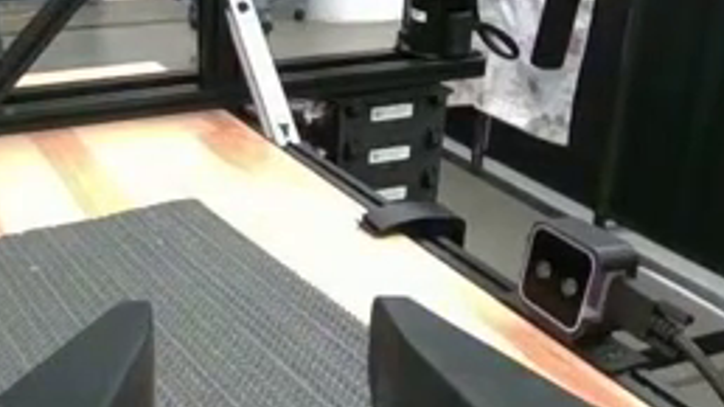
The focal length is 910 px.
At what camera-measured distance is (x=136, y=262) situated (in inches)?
20.57

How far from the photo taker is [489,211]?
2.894m

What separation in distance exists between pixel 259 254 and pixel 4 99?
0.322m

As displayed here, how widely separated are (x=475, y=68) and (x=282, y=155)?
30.6cm

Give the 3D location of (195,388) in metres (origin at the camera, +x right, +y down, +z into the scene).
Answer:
(-0.077, 0.085, 0.414)

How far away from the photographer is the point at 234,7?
77.9cm

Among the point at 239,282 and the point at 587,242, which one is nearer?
the point at 587,242

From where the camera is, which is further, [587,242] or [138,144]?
[138,144]

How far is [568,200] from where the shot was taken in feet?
9.267

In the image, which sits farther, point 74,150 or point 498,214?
point 498,214

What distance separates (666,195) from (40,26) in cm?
208.0

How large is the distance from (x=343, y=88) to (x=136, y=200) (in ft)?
1.036

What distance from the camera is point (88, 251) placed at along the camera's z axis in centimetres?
53.3

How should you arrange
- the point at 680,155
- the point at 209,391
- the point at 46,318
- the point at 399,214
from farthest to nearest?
the point at 680,155 > the point at 399,214 > the point at 46,318 > the point at 209,391

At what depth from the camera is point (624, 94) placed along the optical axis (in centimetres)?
256.8

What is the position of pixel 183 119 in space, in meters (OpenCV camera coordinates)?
(-0.157, -0.074, 0.782)

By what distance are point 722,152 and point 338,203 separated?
1.922m

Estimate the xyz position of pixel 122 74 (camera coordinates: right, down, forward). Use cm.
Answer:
(-23.2, -12.5, 85.3)

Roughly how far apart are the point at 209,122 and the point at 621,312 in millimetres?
427

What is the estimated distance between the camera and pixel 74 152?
69.1 cm

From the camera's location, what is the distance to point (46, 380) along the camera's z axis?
0.257 ft

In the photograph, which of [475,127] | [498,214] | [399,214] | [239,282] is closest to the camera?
[239,282]

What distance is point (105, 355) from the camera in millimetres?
85
